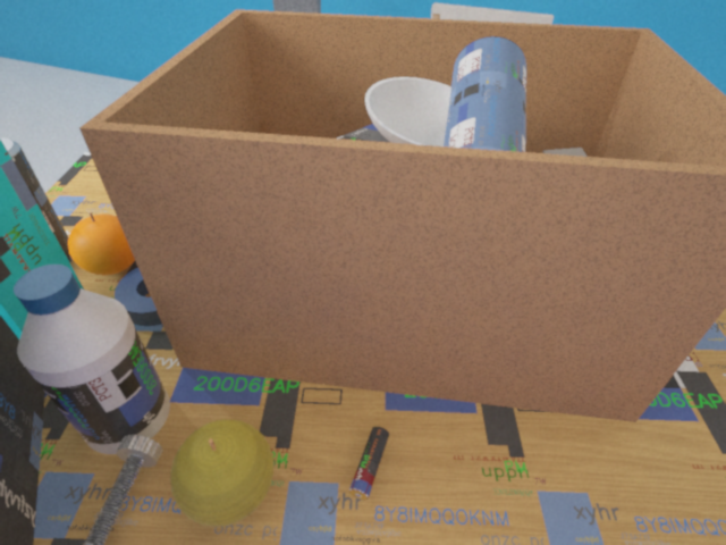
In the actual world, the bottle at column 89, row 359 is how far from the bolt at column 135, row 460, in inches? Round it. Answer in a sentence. I get 3 inches.
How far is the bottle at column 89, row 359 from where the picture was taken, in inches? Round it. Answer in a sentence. I'd estimate 11 inches.
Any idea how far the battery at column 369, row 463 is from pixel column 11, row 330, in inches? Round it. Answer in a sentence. It's about 11 inches.
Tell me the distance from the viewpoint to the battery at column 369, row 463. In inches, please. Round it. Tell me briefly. Close to 13 inches.
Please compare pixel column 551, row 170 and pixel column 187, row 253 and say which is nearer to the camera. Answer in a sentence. Pixel column 551, row 170 is nearer.
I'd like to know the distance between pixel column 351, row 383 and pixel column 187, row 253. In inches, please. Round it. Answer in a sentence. It comes to 7 inches.
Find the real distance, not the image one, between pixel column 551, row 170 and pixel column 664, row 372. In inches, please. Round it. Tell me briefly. roughly 8 inches
